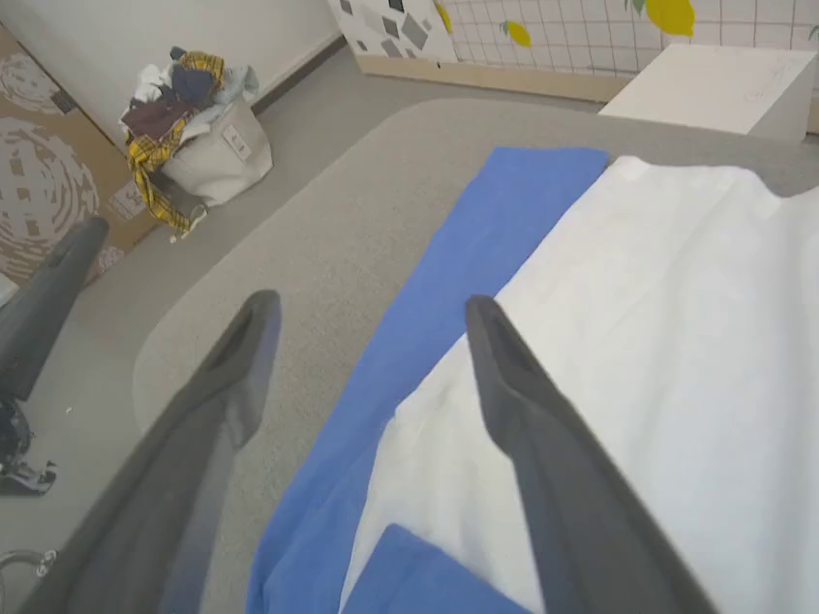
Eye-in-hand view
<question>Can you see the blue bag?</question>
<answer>No</answer>
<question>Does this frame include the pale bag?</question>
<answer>Yes</answer>
